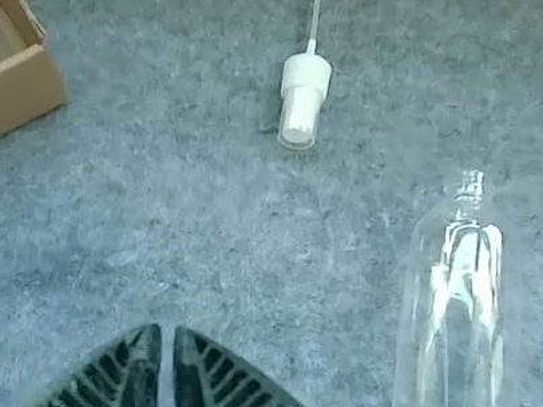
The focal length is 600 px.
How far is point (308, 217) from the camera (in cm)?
27.0
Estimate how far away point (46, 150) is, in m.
0.295
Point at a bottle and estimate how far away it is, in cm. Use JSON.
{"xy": [456, 339], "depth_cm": 24.3}
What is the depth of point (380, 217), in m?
0.268
